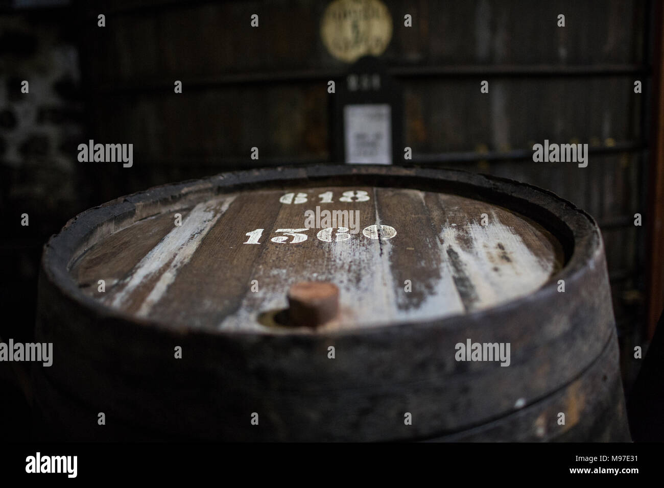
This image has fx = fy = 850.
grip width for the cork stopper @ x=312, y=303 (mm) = 53
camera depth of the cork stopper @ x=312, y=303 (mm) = 830
